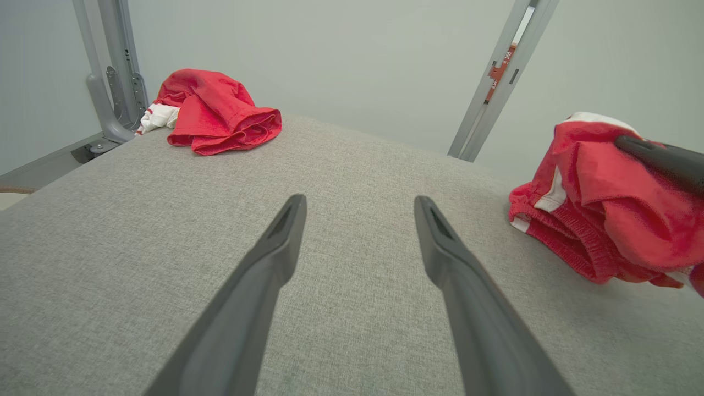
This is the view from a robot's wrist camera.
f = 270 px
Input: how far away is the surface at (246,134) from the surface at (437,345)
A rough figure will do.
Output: approximately 12 in
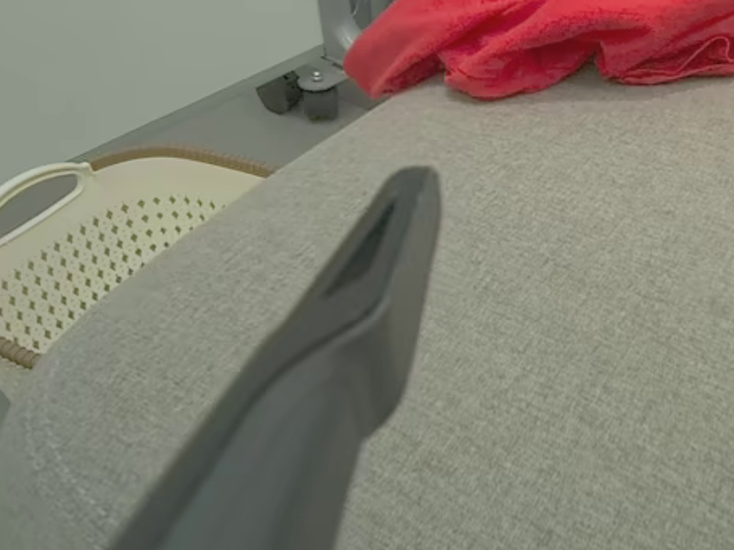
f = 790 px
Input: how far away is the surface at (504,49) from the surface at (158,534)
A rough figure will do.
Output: approximately 13 in
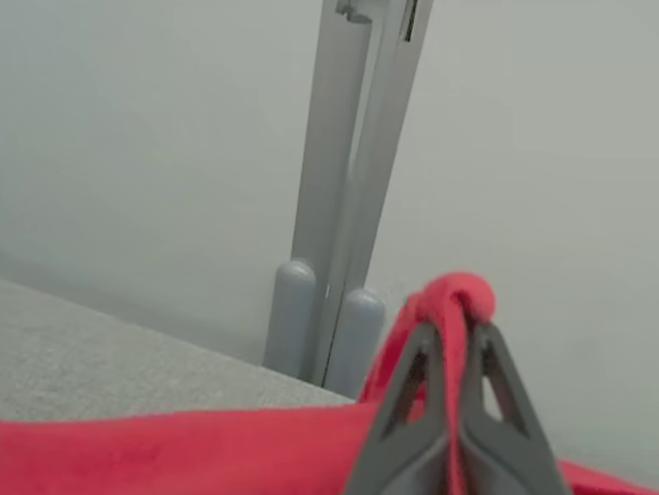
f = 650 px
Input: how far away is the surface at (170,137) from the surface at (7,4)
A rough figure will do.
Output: approximately 6 in
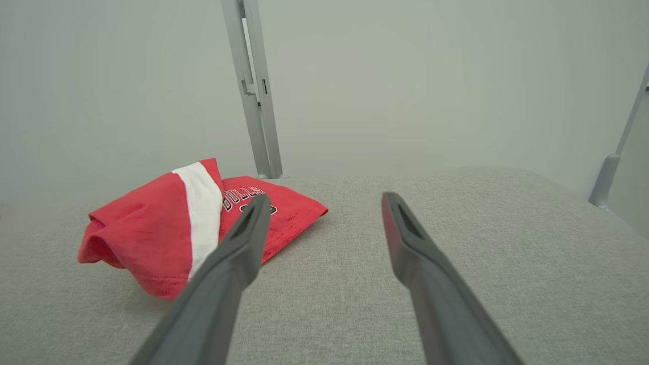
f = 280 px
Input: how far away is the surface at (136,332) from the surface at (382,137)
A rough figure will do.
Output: approximately 26 in
